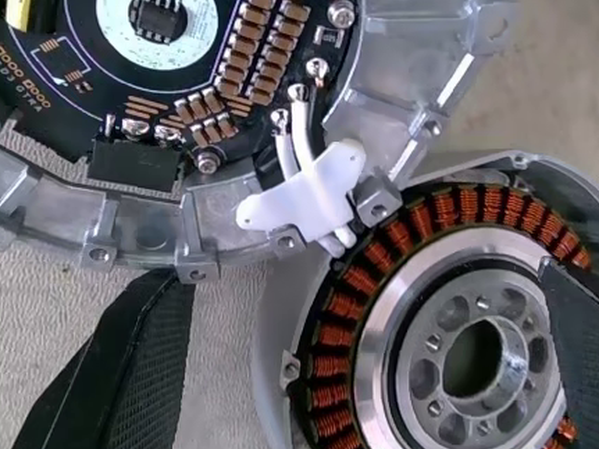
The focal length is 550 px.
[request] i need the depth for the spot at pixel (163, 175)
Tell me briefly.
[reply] Around 9.0 cm.
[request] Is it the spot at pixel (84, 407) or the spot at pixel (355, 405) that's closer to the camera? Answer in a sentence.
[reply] The spot at pixel (84, 407) is nearer.
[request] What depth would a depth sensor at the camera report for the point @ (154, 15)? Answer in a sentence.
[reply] It's 8.1 cm away.
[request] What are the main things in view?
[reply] Motor with copper windings, metal housing, circuit board, white wires, white plastic piece, gripper fingers
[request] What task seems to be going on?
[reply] Assembling or taking apart an electric motor
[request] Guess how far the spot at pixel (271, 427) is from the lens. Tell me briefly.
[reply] Roughly 11.5 cm.
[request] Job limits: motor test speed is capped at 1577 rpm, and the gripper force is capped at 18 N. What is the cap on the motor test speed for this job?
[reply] The motor test speed is capped at 1577 rpm.
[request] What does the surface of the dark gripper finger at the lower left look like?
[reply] Black with a fine ribbed texture
